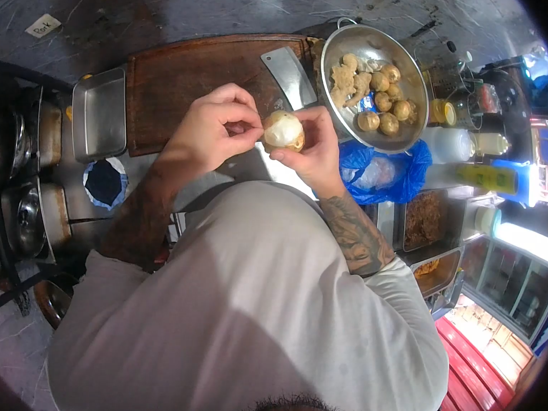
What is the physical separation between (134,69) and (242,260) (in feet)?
1.841

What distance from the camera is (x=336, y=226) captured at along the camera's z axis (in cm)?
35.3

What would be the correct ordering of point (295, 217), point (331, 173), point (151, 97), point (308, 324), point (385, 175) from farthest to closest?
point (385, 175), point (151, 97), point (295, 217), point (331, 173), point (308, 324)

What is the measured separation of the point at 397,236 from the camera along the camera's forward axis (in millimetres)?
691

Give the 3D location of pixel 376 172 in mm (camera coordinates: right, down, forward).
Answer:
(283, -86, 553)

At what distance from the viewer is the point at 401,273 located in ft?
1.090

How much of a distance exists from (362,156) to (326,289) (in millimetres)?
317

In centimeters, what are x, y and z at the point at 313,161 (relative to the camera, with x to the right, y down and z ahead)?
(5.3, -5.7, 28.4)

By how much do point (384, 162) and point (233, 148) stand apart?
493 mm

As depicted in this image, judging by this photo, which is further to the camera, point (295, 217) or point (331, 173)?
point (295, 217)

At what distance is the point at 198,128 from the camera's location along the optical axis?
8.31 inches

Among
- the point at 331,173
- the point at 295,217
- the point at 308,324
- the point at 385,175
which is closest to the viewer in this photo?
the point at 308,324

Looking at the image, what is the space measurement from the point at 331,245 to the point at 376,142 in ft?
1.256

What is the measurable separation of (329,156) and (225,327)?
0.793ft

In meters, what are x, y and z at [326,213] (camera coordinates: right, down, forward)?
(0.085, 0.013, 0.348)

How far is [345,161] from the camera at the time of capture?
464 millimetres

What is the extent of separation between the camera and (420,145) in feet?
1.542

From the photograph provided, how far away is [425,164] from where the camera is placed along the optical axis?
1.598ft

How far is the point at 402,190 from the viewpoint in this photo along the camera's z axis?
53.1 cm

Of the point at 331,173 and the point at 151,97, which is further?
the point at 151,97

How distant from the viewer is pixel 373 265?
0.351m

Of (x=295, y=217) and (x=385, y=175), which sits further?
(x=385, y=175)

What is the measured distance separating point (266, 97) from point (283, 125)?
11.93 inches
